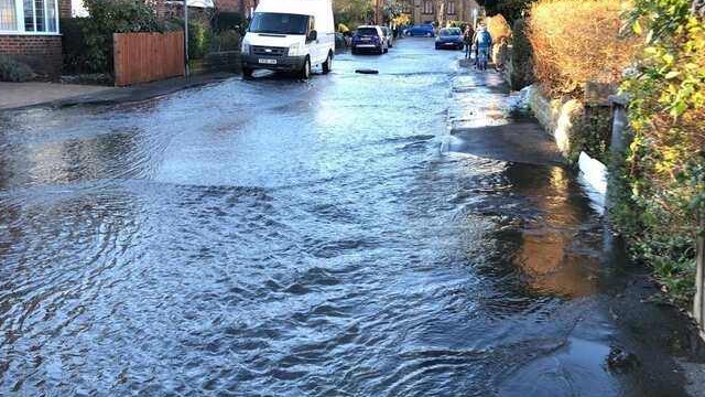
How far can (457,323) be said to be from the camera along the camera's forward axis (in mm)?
5239

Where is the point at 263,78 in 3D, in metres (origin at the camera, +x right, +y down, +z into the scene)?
(-2.99, -4.04, 27.54)

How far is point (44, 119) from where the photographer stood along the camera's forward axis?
51.6 feet

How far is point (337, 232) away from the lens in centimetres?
751

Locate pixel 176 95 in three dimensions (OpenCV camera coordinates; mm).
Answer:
(-4523, -2655, 21072)

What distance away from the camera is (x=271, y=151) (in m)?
12.1

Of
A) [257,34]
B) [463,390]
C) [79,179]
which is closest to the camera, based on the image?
[463,390]

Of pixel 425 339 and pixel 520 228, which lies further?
pixel 520 228

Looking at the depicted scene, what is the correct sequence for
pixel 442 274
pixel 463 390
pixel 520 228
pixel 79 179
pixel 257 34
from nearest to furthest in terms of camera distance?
1. pixel 463 390
2. pixel 442 274
3. pixel 520 228
4. pixel 79 179
5. pixel 257 34

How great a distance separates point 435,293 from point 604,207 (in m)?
2.98

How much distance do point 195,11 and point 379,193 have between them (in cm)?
3377

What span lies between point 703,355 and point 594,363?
0.64m

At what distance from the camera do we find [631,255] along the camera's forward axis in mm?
6571

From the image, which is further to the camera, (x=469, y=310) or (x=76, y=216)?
(x=76, y=216)

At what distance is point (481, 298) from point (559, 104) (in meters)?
7.27

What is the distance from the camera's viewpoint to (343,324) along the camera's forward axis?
17.2ft

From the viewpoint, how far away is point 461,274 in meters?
6.28

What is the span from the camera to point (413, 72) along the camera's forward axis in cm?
3267

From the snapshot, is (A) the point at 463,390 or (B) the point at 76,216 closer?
(A) the point at 463,390

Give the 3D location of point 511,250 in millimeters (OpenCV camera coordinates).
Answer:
(1348, 443, 6866)

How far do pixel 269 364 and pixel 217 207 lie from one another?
3.97 meters

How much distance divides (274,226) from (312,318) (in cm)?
244

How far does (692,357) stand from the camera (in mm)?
4594
